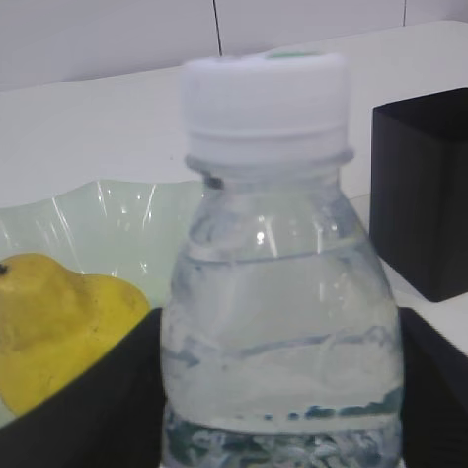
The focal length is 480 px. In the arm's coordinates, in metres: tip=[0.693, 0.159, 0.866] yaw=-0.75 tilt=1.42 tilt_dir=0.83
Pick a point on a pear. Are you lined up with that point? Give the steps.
Pear: pixel (45, 325)
Spot straight below the gripper: below the picture
Offset right in the picture: about -0.098 m
Offset up in the picture: about 0.062 m
Picture right, in the arm's axes = (cos(yaw), sin(yaw)) = (cos(-0.75), sin(-0.75)) = (0.732, -0.682)
Picture up, in the arm's axes = (-sin(yaw), cos(yaw)) = (0.682, 0.732)
Move = offset right * picture right + offset up * picture up = -0.098 * (0.732, -0.682) + 0.062 * (0.682, 0.732) = (-0.029, 0.112) m
Target = tip + move = (0.693, 0.159) + (-0.029, 0.112) = (0.664, 0.271) m
Length of the move = sqrt((-0.029)^2 + 0.112^2) = 0.116 m
Lined up (within 0.02 m)? 0.116 >= 0.02, so no
